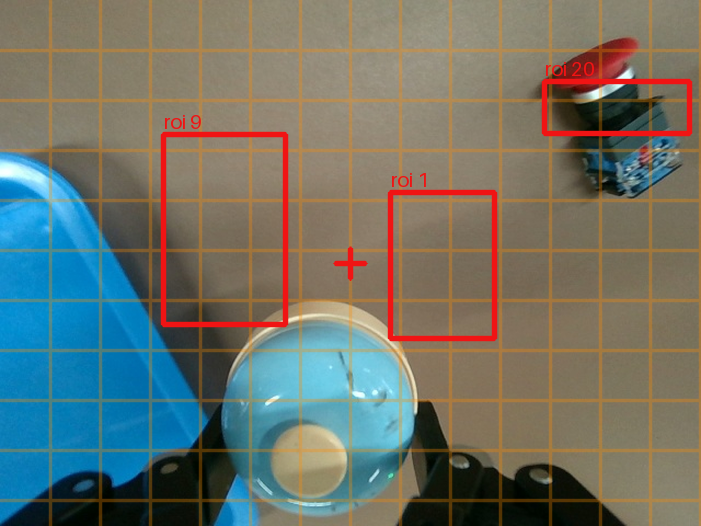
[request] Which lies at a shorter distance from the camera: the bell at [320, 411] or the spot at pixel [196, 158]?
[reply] The bell at [320, 411].
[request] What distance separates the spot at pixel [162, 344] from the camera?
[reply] Approx. 218 millimeters.
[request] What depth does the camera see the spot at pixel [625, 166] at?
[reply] Approx. 226 millimeters.
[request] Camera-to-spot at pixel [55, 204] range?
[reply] Approx. 191 millimeters.
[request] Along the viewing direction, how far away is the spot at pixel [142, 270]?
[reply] Approx. 236 millimeters.
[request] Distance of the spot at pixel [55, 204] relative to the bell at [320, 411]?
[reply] Approx. 163 millimeters.
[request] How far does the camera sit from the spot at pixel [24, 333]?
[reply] Approx. 234 millimeters.
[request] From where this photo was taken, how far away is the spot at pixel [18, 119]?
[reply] Approx. 207 millimeters.
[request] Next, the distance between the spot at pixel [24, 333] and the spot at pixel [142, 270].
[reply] Approx. 75 millimeters.
